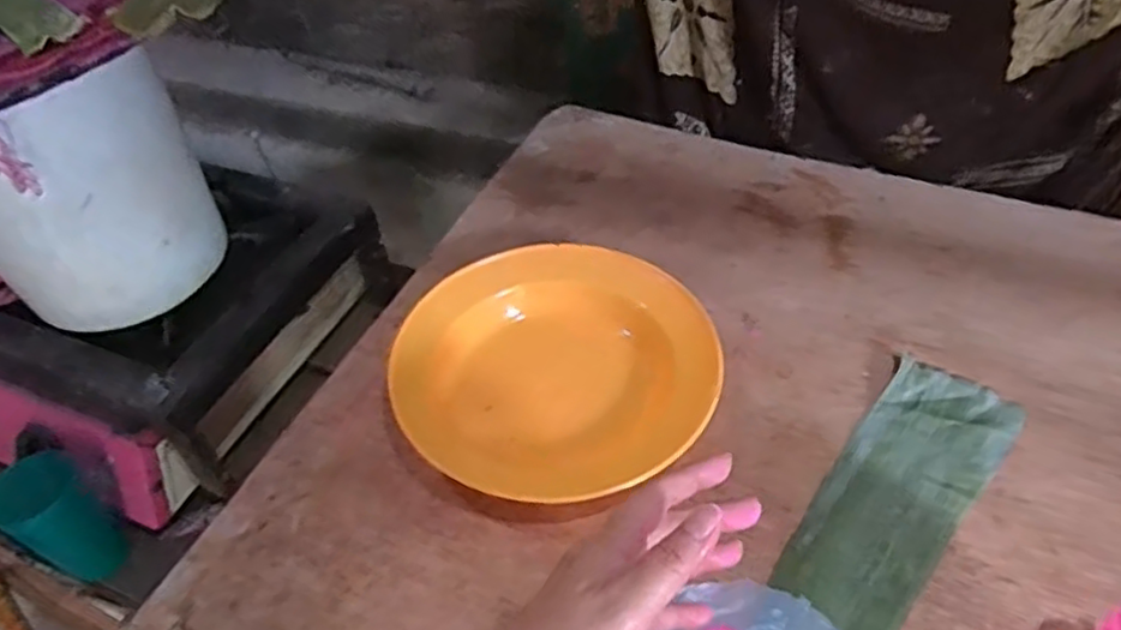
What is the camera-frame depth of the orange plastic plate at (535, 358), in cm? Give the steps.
Opposite edges: (386, 374), (724, 374)
True span across the view ≈ 23.6 cm
Apparent span = 724 - 386 = 338 px
Focal length ≈ 780 px
Depth = focal length · true span / apparent span = 780 · 23.6 / 338 = 54.5 cm
